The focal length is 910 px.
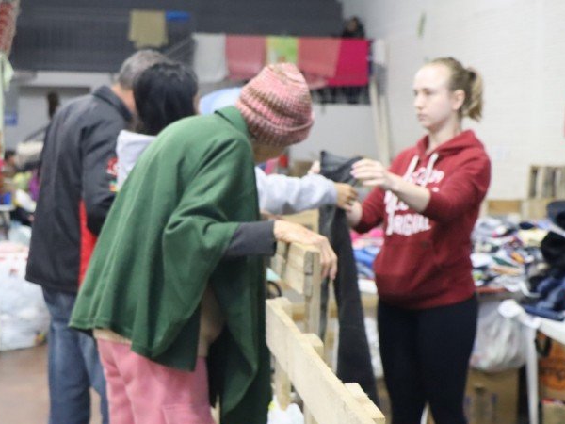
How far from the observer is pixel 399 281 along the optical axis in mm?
2521

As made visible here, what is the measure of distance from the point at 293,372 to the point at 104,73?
11970mm

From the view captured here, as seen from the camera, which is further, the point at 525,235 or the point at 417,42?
the point at 417,42

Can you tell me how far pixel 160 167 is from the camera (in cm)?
171

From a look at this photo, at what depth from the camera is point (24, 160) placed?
8241mm

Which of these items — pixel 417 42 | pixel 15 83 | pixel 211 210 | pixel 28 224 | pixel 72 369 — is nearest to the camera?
pixel 211 210

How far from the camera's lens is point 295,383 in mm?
1545

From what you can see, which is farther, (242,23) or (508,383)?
(242,23)

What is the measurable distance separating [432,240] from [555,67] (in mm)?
5372

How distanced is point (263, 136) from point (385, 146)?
10.1 meters

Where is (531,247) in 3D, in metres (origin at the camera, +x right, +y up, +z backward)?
(1.06, -0.15, -3.87)

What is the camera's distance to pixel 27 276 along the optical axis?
2.83 m

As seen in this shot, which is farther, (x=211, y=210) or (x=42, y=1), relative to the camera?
(x=42, y=1)

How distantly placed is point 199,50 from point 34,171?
3547 mm

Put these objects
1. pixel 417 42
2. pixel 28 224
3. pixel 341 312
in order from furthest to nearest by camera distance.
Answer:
pixel 417 42, pixel 28 224, pixel 341 312

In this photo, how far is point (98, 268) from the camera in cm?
187

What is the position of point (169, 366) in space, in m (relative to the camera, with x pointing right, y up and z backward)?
(-0.22, -0.29, -1.74)

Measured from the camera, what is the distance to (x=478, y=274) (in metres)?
3.71

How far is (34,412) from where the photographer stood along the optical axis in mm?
4469

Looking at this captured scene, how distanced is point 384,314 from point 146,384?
3.31 ft

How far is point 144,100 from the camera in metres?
2.19

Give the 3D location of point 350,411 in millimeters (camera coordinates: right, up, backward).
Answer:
(87, -255, -1162)

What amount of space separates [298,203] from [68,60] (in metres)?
11.3
